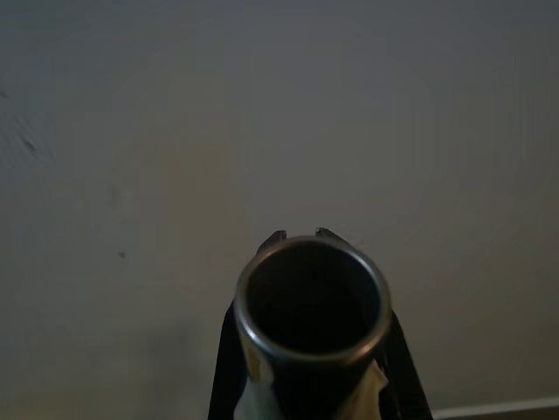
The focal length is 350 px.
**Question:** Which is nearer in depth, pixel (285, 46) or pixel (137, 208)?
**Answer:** pixel (285, 46)

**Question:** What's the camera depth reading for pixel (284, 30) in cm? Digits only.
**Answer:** 29

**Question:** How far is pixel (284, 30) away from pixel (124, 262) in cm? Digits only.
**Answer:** 32

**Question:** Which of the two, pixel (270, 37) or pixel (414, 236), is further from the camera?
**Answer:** pixel (414, 236)

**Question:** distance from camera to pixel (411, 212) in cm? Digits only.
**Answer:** 40

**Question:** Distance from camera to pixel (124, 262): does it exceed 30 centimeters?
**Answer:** Yes.

